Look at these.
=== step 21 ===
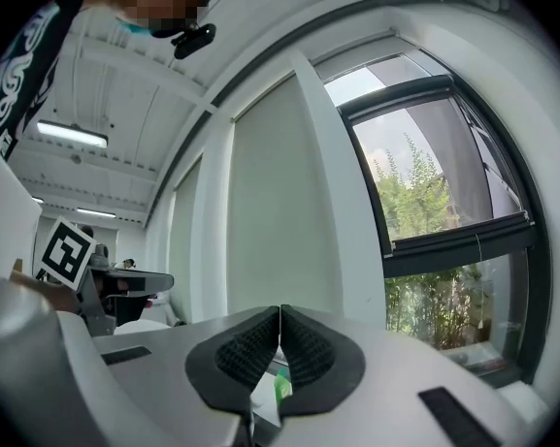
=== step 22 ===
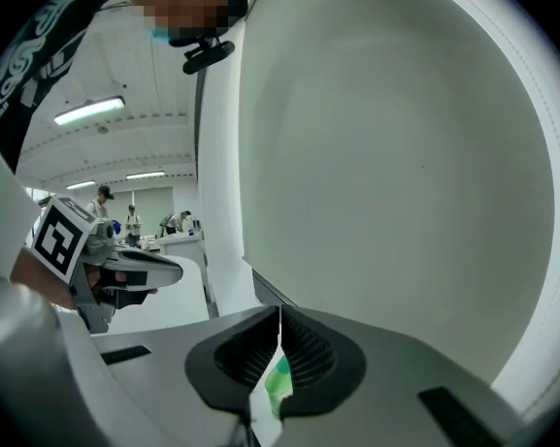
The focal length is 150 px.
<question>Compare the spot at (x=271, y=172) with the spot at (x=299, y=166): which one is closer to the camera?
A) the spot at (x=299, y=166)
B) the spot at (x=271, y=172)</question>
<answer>A) the spot at (x=299, y=166)</answer>
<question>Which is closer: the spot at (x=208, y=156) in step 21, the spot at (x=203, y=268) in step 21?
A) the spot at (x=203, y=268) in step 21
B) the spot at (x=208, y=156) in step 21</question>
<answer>A) the spot at (x=203, y=268) in step 21</answer>
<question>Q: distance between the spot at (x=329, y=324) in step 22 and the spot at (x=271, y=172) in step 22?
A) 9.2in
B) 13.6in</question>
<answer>B) 13.6in</answer>
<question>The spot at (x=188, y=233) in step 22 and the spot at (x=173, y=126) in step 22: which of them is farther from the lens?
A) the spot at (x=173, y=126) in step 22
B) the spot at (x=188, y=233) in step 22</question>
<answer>A) the spot at (x=173, y=126) in step 22</answer>
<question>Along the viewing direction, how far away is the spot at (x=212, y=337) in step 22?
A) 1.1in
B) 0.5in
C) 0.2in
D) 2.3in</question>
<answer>D) 2.3in</answer>
